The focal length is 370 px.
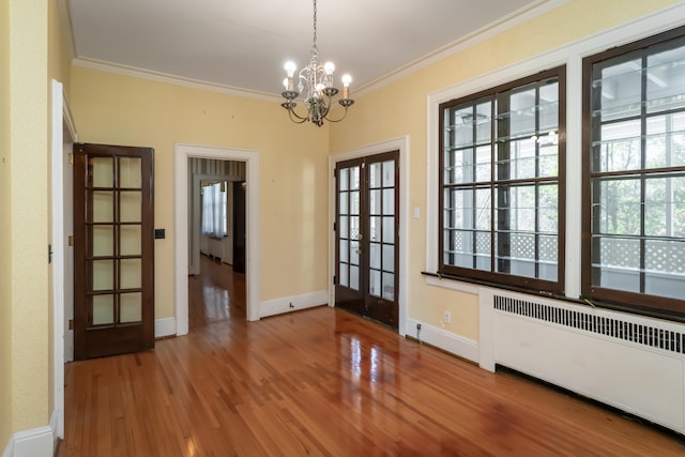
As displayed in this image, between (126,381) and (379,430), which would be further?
(126,381)

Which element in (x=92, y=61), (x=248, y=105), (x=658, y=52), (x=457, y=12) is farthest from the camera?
(x=248, y=105)

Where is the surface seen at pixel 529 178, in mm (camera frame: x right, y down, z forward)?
(1519, -409, 2979)

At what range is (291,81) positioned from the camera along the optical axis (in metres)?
2.47

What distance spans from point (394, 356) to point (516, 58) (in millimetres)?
2846

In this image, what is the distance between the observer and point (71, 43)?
3299 millimetres

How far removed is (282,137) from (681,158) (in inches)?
160

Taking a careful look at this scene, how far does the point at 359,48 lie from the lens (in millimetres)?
3545

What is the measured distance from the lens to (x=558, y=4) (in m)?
2.72

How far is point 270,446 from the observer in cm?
217

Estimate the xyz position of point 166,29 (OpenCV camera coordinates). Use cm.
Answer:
(-151, -171, 314)

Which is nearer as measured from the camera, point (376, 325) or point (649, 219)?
point (649, 219)

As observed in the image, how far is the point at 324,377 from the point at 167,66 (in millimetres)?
3533

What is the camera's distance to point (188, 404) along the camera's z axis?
8.73 feet

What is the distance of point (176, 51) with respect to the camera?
3562 mm

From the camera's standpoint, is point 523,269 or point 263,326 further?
point 263,326

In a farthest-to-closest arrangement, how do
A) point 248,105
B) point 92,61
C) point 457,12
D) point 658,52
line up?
point 248,105 > point 92,61 > point 457,12 > point 658,52

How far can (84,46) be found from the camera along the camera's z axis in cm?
343

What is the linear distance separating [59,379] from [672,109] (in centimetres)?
418

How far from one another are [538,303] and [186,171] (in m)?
3.86

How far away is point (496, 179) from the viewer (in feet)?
10.5

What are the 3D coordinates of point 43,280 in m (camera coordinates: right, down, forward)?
(-1.68, 0.29, 2.05)

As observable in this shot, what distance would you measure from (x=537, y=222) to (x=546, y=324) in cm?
81
